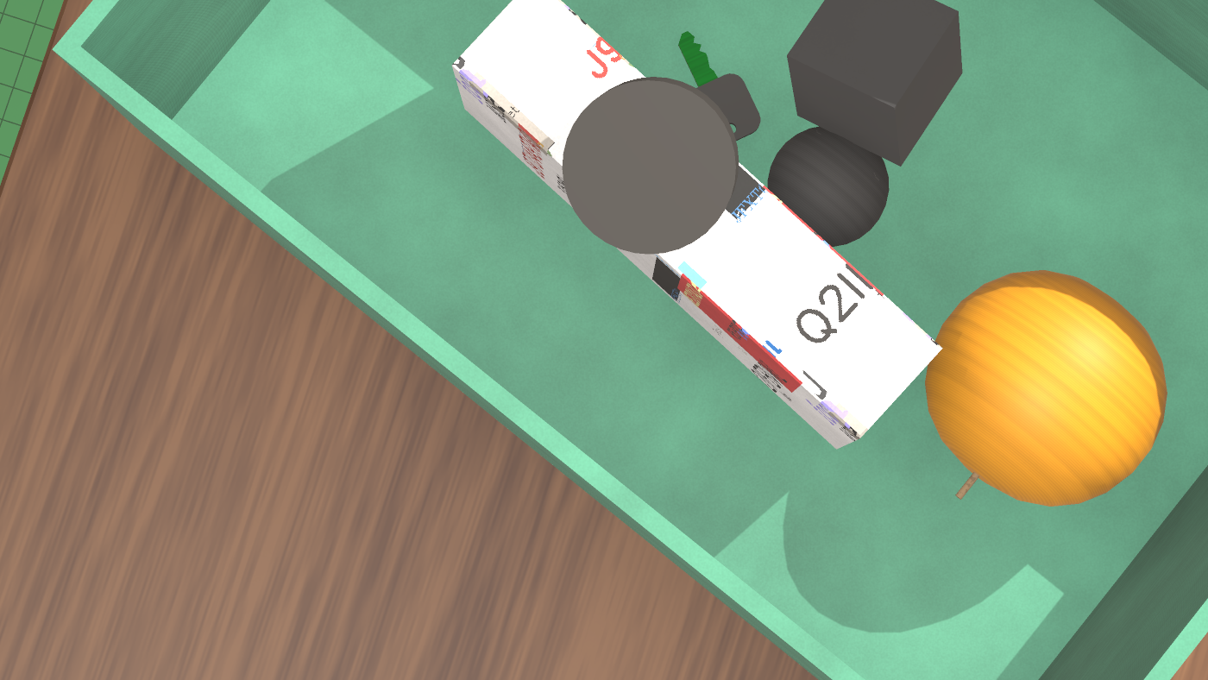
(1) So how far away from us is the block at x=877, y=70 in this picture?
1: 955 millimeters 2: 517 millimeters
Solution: 1
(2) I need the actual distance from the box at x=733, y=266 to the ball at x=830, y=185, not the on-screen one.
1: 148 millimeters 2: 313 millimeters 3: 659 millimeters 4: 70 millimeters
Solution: 4
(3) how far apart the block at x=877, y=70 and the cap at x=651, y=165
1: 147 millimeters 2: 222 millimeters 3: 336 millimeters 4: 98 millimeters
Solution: 4
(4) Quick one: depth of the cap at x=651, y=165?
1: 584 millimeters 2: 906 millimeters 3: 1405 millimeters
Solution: 2
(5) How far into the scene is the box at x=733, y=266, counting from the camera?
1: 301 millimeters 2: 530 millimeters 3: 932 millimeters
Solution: 3
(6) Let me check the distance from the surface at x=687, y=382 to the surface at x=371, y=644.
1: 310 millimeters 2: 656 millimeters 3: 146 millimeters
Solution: 3
